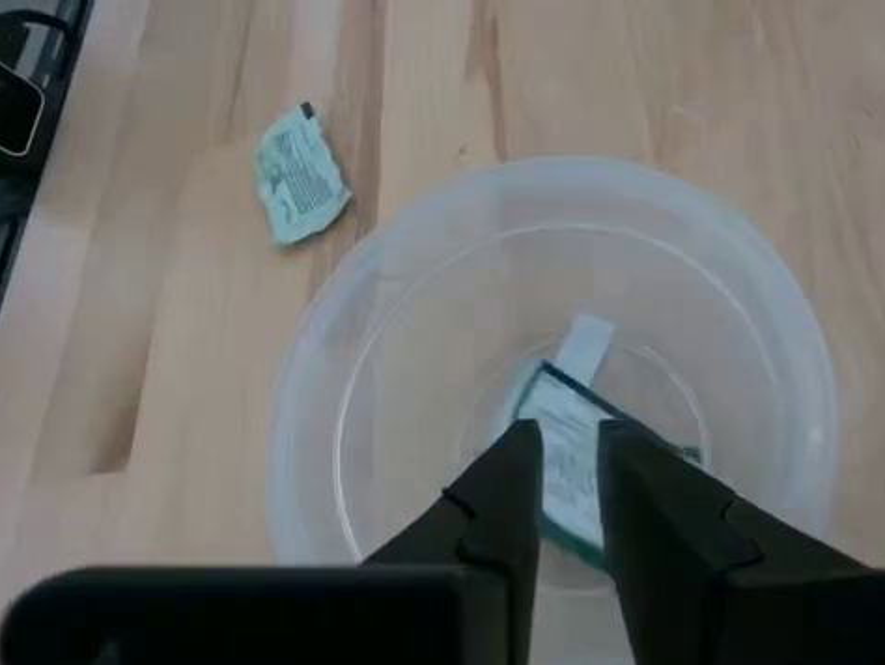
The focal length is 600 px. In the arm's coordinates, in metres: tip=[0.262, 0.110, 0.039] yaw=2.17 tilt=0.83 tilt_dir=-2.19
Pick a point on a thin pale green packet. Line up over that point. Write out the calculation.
Thin pale green packet: pixel (303, 189)
Going straight down, the gripper lands at: (617, 485)
Offset right in the image ≈ -0.107 m
Offset up in the image ≈ 0.112 m
Image right, in the arm's axes = (cos(yaw), sin(yaw)) = (cos(2.17), sin(2.17)) = (-0.564, 0.826)
Image up, in the arm's axes = (-sin(yaw), cos(yaw)) = (-0.826, -0.564)
Move = offset right × image right + offset up × image up = -0.107 × (-0.564, 0.826) + 0.112 × (-0.826, -0.564) = (-0.032, -0.152) m
Target = tip + move = (0.262, 0.110) + (-0.032, -0.152) = (0.230, -0.042) m
Distance to move = √((-0.032)² + (-0.152)²) = 0.155 m
Already lined up (within 0.02 m)? 0.155 ≥ 0.02, so no
